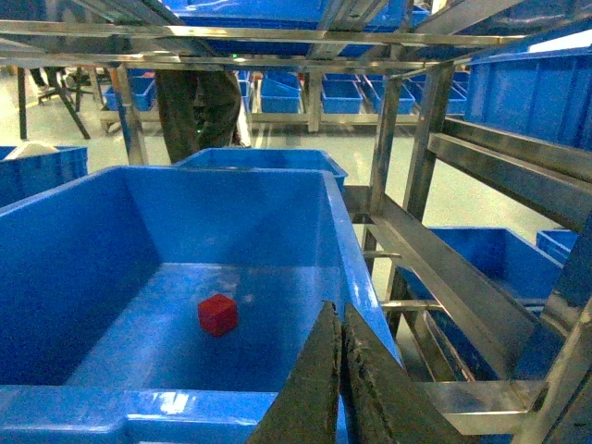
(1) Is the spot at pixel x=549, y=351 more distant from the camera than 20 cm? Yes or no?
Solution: yes
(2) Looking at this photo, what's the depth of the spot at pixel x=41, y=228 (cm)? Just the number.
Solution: 41.6
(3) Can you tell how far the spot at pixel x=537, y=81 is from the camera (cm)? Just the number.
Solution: 73.7
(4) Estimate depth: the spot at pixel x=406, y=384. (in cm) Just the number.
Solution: 7.1
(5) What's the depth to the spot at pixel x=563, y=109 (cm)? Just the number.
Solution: 66.0
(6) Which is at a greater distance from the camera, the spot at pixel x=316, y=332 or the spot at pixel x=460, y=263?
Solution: spot at pixel x=460, y=263
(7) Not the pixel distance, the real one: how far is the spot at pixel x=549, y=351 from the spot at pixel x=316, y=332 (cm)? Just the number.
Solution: 37.2
